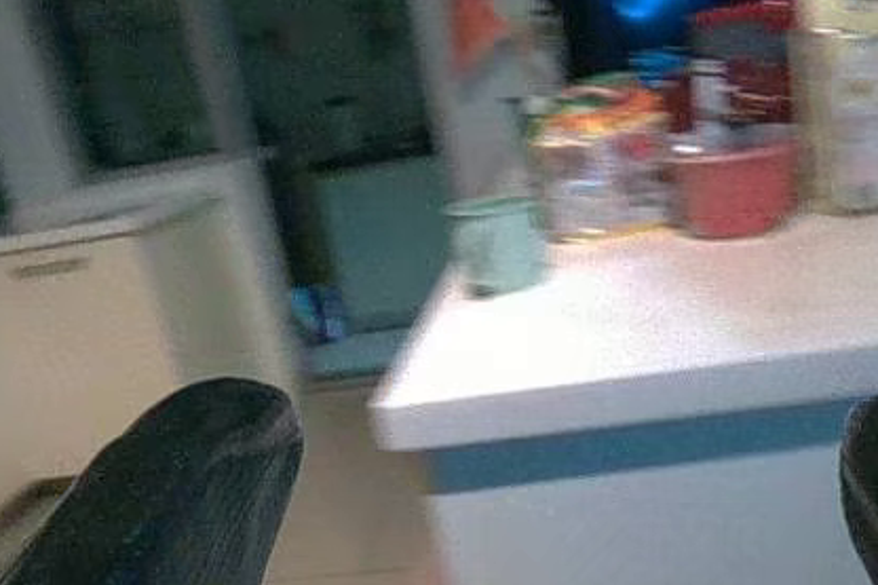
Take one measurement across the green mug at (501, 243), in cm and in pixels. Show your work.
Physical span ≈ 7.5 cm
Edge pixels: (454, 253), (541, 235)
Span in the image = sqrt((541 - 454)^2 + (253 - 235)^2) = 89 px
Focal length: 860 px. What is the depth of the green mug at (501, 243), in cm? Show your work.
Depth = focal length * physical span / span in the image = 860 * 7.5 / 89 = 72.5 cm
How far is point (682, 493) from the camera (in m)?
0.541
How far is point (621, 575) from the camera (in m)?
0.565
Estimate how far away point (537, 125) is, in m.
0.898
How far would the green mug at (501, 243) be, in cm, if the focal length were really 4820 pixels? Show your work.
Depth = focal length * physical span / span in the image = 4820 * 7.5 / 89 = 406.2 cm
